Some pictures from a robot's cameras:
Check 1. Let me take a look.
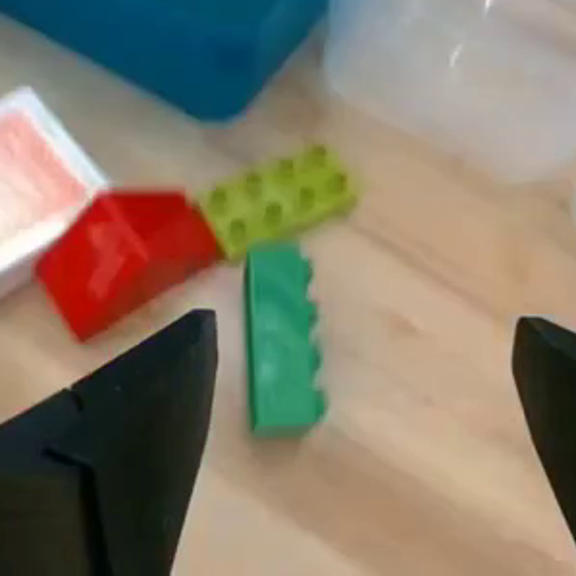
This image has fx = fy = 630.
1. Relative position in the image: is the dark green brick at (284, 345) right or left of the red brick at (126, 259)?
Right.
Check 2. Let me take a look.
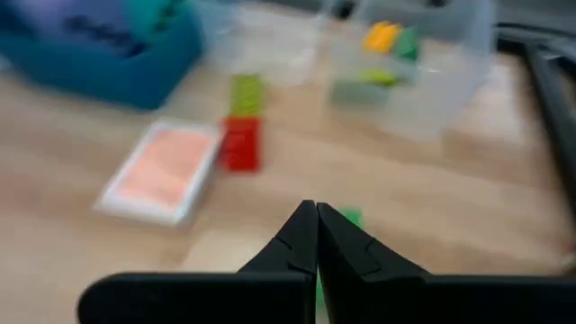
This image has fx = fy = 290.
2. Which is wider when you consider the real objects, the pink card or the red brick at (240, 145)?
The pink card.
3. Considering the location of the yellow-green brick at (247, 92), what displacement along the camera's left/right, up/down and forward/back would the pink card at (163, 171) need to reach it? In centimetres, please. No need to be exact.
6cm right; 8cm up; 8cm forward.
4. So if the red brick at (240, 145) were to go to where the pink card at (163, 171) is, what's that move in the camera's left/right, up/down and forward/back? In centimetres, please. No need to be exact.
6cm left; 2cm down; 1cm back.
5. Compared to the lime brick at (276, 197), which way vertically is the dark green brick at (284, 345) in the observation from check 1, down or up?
Down.
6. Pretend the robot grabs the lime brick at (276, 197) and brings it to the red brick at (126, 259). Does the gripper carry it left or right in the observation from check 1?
Left.
